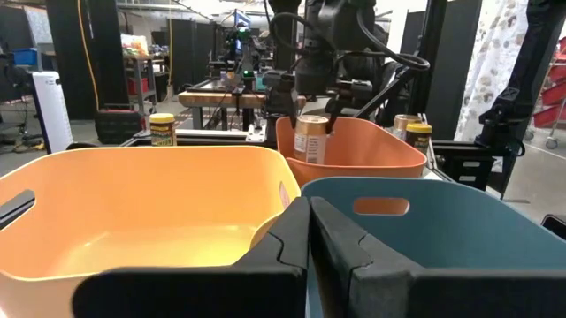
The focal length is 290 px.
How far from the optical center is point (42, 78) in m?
1.808

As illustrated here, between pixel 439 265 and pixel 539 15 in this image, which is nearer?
pixel 439 265

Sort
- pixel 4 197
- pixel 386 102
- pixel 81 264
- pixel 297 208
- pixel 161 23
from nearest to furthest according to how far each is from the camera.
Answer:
pixel 297 208 < pixel 4 197 < pixel 81 264 < pixel 386 102 < pixel 161 23

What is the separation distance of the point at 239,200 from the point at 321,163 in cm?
16.1

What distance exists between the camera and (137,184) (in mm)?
365

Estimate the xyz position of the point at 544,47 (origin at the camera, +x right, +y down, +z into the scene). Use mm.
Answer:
(631, -279, 690)

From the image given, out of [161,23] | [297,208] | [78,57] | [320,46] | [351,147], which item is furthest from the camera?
[161,23]

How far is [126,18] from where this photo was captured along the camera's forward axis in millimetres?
3885

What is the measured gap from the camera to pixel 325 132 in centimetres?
47.9

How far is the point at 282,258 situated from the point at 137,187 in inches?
14.12

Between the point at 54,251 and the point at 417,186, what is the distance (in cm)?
41.3

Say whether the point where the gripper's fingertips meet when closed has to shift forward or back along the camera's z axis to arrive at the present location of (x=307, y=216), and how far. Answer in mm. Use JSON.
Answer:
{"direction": "back", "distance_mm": 24}

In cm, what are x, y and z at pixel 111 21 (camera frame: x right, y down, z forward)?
(-196.1, -158.8, 320.5)

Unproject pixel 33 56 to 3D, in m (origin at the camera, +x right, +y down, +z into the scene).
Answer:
(-2.978, -1.251, 3.348)

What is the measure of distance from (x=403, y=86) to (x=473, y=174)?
1.091 feet

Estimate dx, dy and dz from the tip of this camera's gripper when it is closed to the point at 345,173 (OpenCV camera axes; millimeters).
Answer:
(64, -5, 245)

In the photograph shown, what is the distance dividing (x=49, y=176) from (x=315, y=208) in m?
0.361

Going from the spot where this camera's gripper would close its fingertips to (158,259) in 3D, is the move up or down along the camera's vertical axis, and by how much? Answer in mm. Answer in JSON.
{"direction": "down", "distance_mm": 98}

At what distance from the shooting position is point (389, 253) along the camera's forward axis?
0.063 meters

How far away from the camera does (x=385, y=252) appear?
0.064 meters

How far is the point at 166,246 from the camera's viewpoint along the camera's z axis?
14.32 inches

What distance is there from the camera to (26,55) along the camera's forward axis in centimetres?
332.0

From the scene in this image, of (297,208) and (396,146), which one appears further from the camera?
(396,146)

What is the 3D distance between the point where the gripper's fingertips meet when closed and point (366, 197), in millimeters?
207

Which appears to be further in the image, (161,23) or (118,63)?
(161,23)

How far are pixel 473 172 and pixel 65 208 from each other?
3.057ft

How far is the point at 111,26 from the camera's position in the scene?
3.225 meters
